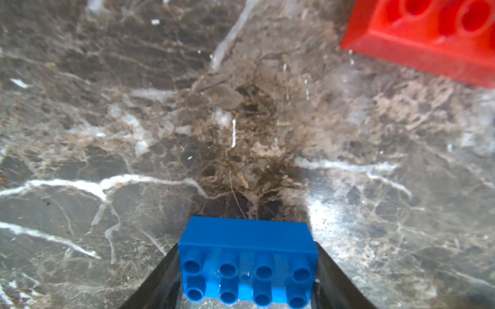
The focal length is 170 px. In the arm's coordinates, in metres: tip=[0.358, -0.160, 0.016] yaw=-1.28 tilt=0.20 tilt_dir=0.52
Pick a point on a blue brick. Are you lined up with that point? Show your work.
Blue brick: pixel (246, 260)
Going straight down, the gripper lands at: (245, 252)
Gap right in the image ≈ 0.001 m
Gap up in the image ≈ 0.010 m (as if seen from straight overhead; perspective puts the point's pixel below the landing spot)
Image right, in the arm's axes = (cos(yaw), sin(yaw)) = (cos(-1.28), sin(-1.28)) = (0.287, -0.958)
Image up, in the arm's axes = (-sin(yaw), cos(yaw)) = (0.958, 0.287)
Move = gap right × image right + gap up × image up = 0.001 × (0.287, -0.958) + 0.010 × (0.958, 0.287) = (0.010, 0.002) m
Goal = tip + move = (0.358, -0.160) + (0.010, 0.002) = (0.368, -0.158) m
Distance to move = √(0.010² + 0.002²) = 0.010 m
Lined up (within 0.02 m)? 0.010 < 0.02, so yes
